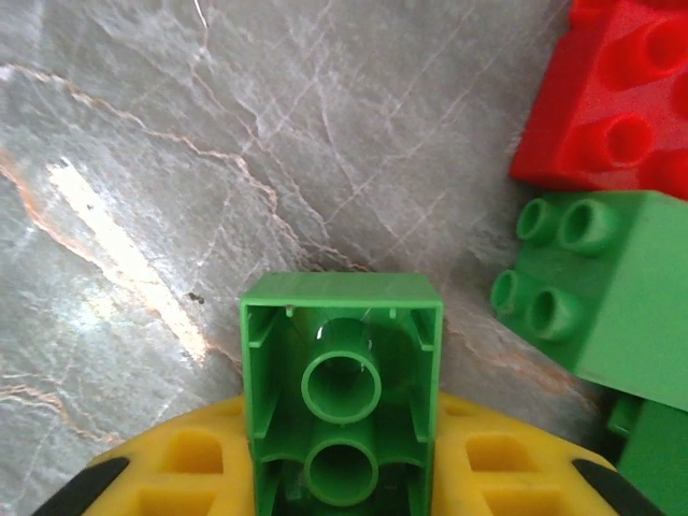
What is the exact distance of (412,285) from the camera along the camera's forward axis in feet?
0.251

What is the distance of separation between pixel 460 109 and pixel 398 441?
2.70 inches

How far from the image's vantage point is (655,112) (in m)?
0.075

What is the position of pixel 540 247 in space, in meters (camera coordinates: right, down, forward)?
(0.039, -0.001, 0.086)

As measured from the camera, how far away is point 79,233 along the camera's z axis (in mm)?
89

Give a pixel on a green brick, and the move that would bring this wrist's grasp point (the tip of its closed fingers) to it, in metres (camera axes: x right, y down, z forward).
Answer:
(342, 387), offset (-0.001, -0.011, -0.016)

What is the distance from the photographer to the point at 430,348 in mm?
68

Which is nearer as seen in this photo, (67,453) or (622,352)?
(622,352)

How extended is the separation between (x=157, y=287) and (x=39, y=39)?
0.055 meters

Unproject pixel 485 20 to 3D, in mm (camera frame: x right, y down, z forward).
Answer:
(29, -50, 89)

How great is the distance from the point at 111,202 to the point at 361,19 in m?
0.065

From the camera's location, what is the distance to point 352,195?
0.092 m

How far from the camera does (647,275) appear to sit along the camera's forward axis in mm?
66

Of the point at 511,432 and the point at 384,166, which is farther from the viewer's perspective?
the point at 384,166

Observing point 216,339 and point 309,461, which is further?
point 216,339

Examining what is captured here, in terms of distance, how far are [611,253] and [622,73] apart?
0.034 meters

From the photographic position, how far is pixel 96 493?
56 millimetres

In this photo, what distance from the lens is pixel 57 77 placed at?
8.4 centimetres
